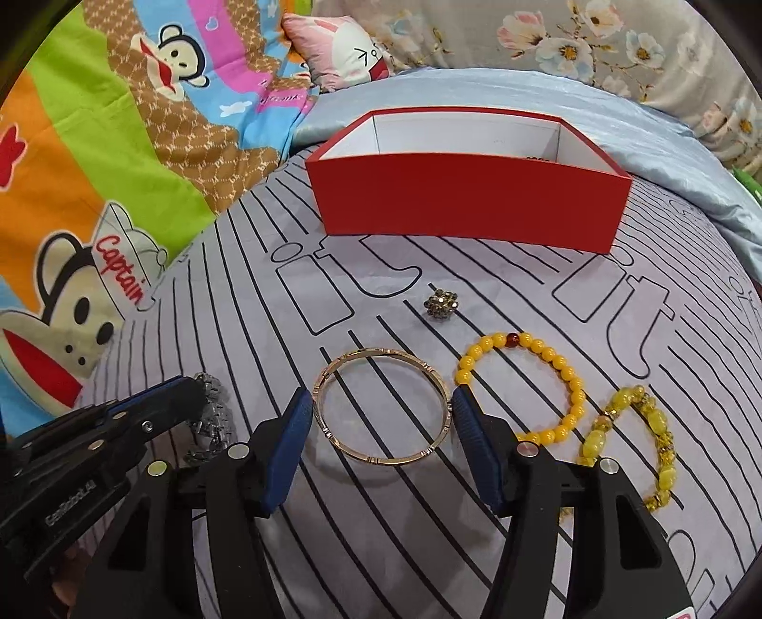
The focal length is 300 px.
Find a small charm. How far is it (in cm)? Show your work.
Location: (440, 306)
Opposite edges: (430, 315), (453, 292)
Span in pixels = sqrt((453 - 430)^2 + (315 - 292)^2) = 33 px
Physical span ≈ 1.7 cm
Depth = focal length * physical span / span in pixels = 300 * 1.7 / 33 = 15.5 cm
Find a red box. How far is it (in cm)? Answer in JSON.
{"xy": [403, 170], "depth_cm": 16.9}
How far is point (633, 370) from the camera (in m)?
0.117
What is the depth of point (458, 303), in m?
0.165
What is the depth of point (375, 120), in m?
0.293
